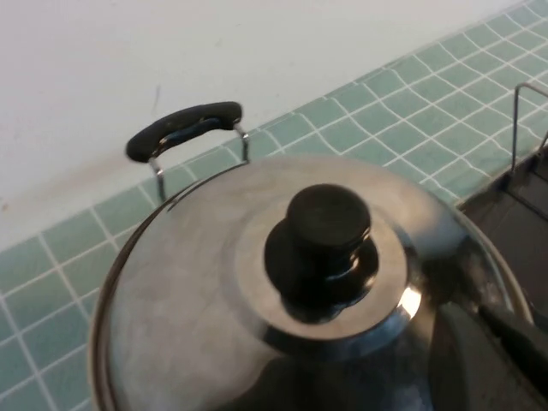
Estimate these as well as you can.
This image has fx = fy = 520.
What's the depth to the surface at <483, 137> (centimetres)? 65.7 cm
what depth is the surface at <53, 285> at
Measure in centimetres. 47.7 cm
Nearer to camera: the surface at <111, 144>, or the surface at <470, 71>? the surface at <111, 144>
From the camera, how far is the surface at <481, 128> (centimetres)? 66.9 cm
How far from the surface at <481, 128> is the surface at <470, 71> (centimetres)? 13.5 cm
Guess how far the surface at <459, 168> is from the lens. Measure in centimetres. 61.8 cm
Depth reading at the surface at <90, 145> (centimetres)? 49.1 cm
